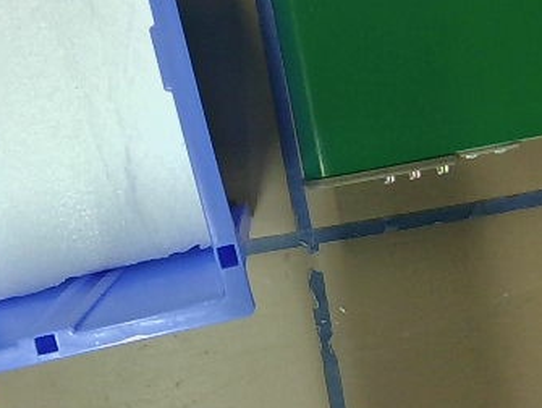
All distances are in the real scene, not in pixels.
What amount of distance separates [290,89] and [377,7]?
0.061m

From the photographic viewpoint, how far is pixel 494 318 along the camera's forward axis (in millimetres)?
490

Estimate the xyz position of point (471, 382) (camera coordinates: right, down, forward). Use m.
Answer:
(0.127, 0.114, 0.496)

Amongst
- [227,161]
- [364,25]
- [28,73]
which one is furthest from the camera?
[227,161]

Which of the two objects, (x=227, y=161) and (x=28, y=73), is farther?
(x=227, y=161)

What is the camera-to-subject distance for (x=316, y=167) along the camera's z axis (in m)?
0.406

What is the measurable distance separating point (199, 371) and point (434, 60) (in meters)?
0.246

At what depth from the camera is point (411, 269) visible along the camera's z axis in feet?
1.595

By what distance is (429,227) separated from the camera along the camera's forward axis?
1.584 ft

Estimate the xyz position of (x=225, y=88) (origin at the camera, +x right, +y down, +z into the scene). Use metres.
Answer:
(-0.029, -0.073, 0.471)

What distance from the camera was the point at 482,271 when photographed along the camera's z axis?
48.7 centimetres

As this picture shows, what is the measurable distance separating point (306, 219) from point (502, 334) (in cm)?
14.3

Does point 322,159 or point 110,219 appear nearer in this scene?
point 322,159

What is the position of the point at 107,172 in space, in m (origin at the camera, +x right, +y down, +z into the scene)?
(-0.097, -0.019, 0.441)

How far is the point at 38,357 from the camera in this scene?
349 millimetres

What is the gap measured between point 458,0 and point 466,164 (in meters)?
0.118

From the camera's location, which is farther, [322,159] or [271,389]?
[271,389]

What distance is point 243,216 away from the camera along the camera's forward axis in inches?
17.51

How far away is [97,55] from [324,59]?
0.446 ft

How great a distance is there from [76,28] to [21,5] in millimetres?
36

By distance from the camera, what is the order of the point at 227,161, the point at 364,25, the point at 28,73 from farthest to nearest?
the point at 227,161, the point at 28,73, the point at 364,25

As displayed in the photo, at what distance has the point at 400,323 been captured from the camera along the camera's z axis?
0.491 m

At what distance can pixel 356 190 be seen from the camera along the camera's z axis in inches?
18.87
